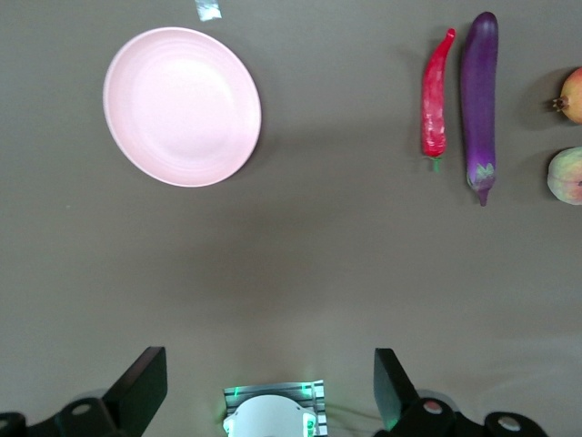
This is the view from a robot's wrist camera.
From the camera's view, which side of the gripper, right or left, is opposite the side the purple eggplant is on?

Left.

Going to the purple eggplant and then back again, does the gripper move leftward first, in the camera's view?

No.

